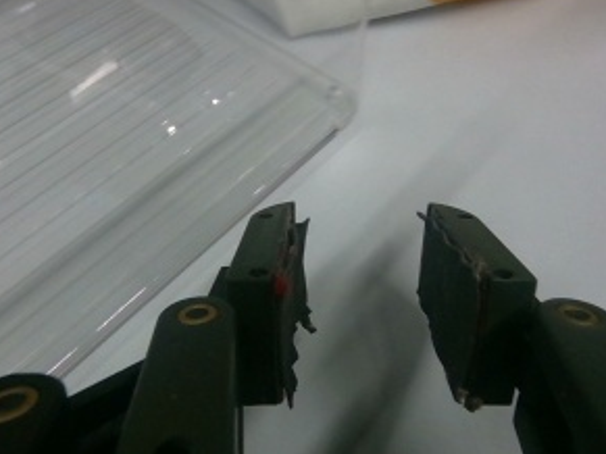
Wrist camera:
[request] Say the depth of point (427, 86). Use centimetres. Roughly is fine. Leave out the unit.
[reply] 15
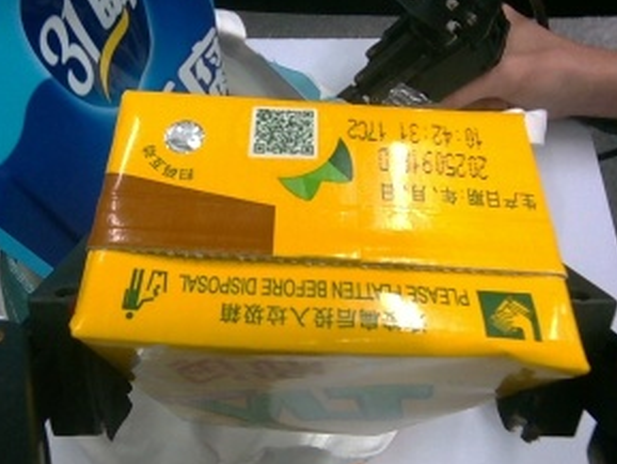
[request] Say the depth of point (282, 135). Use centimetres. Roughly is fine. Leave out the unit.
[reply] 8
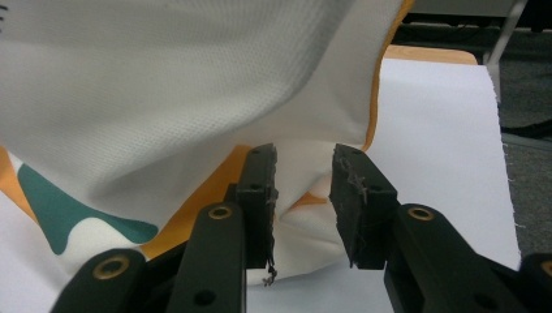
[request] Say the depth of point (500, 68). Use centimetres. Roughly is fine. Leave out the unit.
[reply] 143
